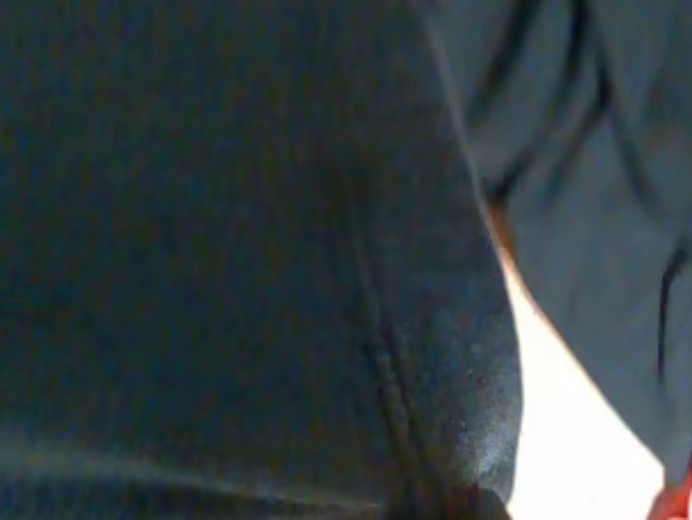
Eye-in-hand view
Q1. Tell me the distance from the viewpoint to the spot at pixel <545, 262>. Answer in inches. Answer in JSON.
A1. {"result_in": 13.2}

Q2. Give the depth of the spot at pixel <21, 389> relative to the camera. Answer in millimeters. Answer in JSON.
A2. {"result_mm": 210}

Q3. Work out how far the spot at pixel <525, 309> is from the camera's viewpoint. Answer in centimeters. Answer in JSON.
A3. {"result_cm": 34.6}

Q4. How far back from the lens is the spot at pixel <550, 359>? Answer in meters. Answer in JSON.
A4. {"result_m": 0.353}

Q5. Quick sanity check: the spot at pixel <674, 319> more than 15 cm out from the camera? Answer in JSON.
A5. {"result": true}

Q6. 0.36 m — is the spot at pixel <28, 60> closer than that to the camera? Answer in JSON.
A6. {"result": true}

